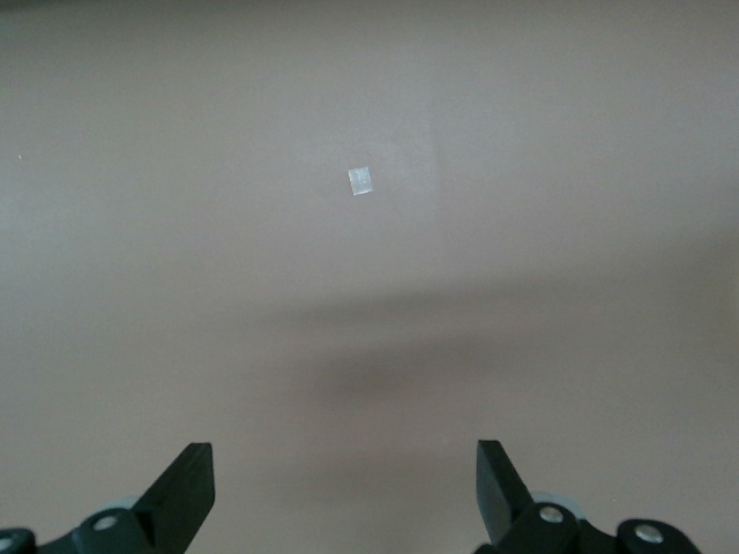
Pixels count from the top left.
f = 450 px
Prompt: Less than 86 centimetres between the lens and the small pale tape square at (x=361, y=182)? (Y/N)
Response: Y

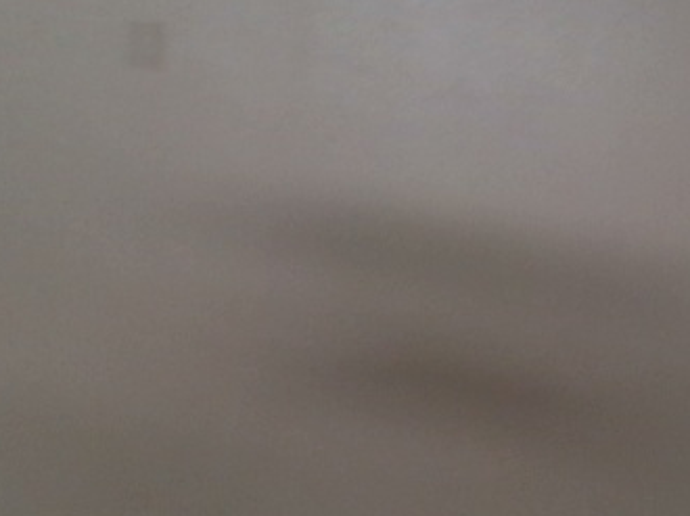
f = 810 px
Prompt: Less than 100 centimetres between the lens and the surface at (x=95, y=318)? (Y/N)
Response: Y

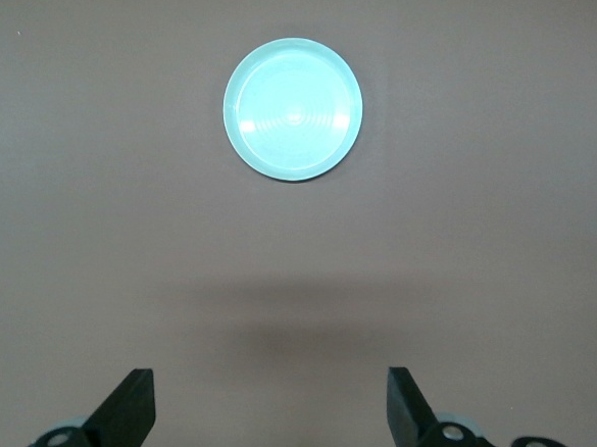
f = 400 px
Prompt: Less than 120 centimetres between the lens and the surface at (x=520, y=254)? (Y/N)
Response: Y

